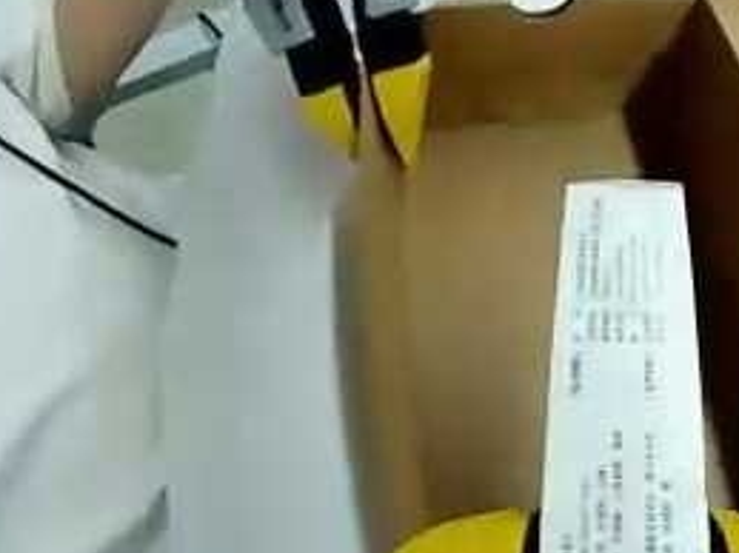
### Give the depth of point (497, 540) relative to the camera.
92 mm.

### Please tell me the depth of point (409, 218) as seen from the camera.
301 mm.

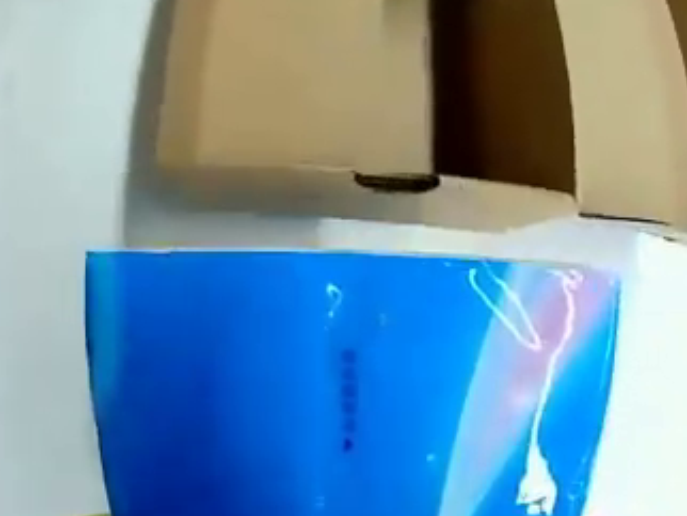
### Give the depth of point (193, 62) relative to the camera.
222 mm.

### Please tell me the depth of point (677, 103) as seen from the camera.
214 mm.

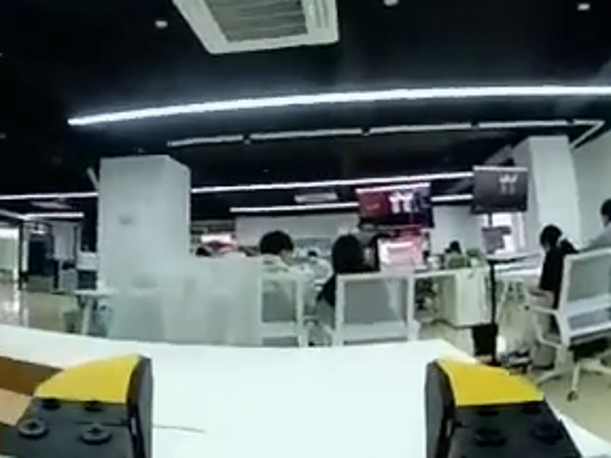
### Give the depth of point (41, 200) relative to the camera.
5048 mm.

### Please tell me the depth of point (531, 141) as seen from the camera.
5396 mm.

